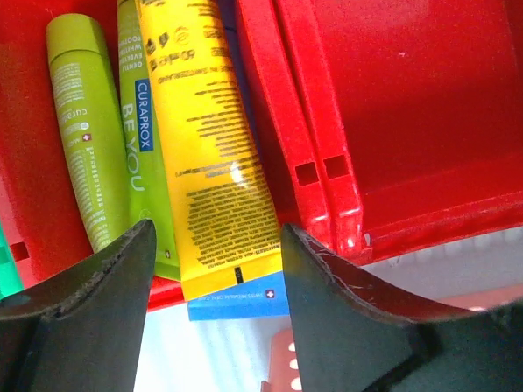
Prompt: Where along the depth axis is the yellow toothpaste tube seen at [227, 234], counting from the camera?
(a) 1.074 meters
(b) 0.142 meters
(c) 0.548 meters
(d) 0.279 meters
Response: b

